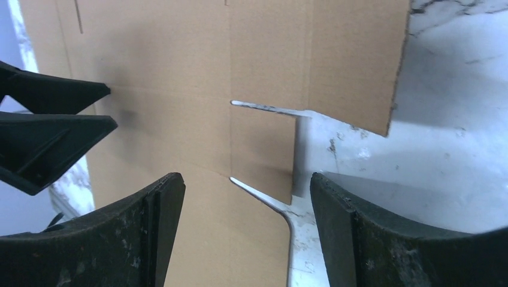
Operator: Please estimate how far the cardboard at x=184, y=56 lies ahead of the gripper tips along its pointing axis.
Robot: 103mm
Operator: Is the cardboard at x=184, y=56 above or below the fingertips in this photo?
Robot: Above
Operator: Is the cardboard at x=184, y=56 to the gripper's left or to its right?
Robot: Left
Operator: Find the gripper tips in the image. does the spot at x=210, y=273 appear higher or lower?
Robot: Lower
